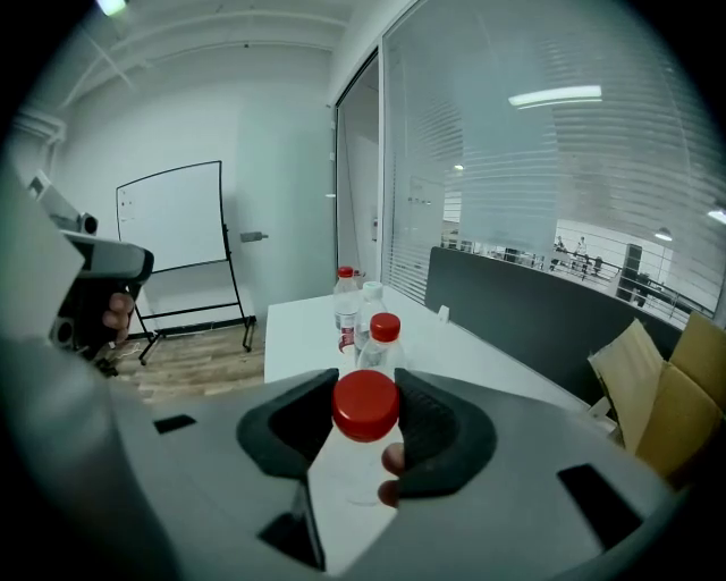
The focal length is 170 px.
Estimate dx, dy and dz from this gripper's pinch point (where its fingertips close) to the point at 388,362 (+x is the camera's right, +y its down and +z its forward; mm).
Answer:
(33, 30, 65)

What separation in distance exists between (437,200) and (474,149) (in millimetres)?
231

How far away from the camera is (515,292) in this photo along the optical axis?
35.1cm

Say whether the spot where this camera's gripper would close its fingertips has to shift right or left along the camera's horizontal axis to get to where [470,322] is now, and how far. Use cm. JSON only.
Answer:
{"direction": "right", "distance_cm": 34.3}

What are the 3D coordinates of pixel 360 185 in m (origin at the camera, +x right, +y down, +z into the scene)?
(-0.052, -1.211, 1.905)

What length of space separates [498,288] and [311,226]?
155.6cm

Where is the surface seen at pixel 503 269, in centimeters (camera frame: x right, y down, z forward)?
(36.4, -4.1, 37.6)

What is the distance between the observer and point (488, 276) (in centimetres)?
41.7

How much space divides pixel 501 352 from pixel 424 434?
1.643 feet

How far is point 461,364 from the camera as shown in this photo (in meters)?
0.378

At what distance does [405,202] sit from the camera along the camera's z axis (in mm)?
752

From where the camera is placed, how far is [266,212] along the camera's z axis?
128.5 cm

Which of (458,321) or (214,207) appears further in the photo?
(214,207)

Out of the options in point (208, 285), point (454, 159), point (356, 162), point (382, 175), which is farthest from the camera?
point (356, 162)

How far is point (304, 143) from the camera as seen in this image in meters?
1.272

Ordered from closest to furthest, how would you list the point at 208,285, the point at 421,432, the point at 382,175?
the point at 421,432, the point at 382,175, the point at 208,285

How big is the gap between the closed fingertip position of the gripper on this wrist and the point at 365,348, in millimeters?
83

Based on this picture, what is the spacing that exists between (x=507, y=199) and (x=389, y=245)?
1.972ft

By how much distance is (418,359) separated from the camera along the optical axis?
1.339 feet

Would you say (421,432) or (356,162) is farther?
(356,162)

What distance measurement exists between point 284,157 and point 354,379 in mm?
1782

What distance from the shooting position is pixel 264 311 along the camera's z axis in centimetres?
149.6

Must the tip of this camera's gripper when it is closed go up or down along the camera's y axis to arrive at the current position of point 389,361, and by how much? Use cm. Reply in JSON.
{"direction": "down", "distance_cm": 2.8}

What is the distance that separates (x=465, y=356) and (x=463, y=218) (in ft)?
1.460

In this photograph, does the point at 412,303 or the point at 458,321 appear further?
the point at 412,303

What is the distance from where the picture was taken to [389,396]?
0.092m

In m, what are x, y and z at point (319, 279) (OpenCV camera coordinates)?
(-0.469, -0.056, 1.740)
